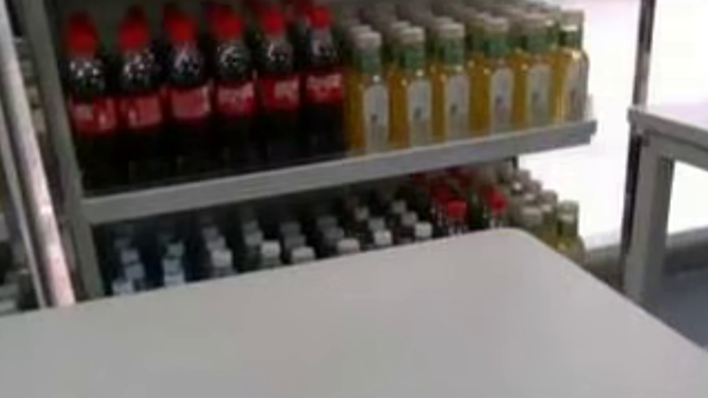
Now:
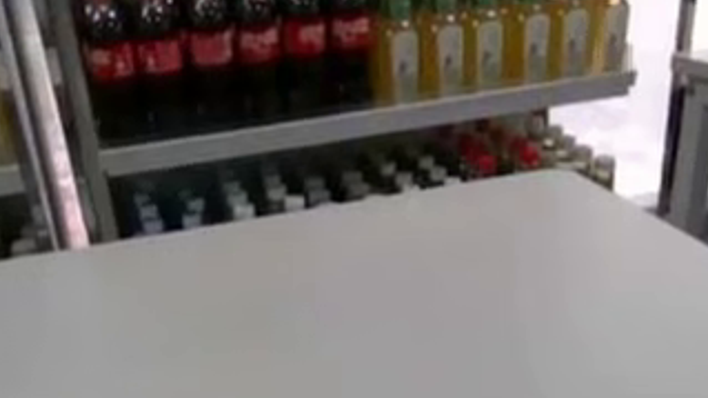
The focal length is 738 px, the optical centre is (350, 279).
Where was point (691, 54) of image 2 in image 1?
[645, 107]
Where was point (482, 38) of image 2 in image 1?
[450, 92]
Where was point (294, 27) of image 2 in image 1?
[269, 83]
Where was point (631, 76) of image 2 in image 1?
[592, 126]
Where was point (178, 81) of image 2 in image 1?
[158, 134]
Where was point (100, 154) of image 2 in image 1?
[83, 203]
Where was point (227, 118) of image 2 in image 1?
[206, 168]
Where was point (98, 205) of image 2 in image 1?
[81, 251]
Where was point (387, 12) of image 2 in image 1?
[359, 67]
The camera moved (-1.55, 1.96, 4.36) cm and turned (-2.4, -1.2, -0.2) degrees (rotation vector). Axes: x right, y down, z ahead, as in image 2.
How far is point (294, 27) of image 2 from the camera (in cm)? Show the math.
Match in image 1: (269, 83)
Lens distortion: small
Corrected for the turn = (269, 83) rotated by (2.4, 1.2, 0.2) degrees = (284, 50)
Shift in y = 50 - 27 = 23 px
Pixels from centre = 50 - 279 = -229 px
Depth = (focal length × move down - pixels from centre × move ahead) / shift = (738 × 1.96 - (-229) × 4.36) / 23 = (1446.48 - (-998.44)) / 23 = 2444.92 / 23 = 106.3 cm
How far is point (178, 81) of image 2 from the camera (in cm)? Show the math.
Match in image 1: (158, 134)
Lens distortion: small
Corrected for the turn = (158, 134) rotated by (2.4, 1.2, 0.2) degrees = (173, 102)
Shift in y = 102 - 81 = 21 px
Pixels from centre = 102 - 279 = -177 px
Depth = (focal length × move down - pixels from centre × move ahead) / shift = (738 × 1.96 - (-177) × 4.36) / 21 = (1446.48 - (-771.72)) / 21 = 2218.2 / 21 = 105.6 cm
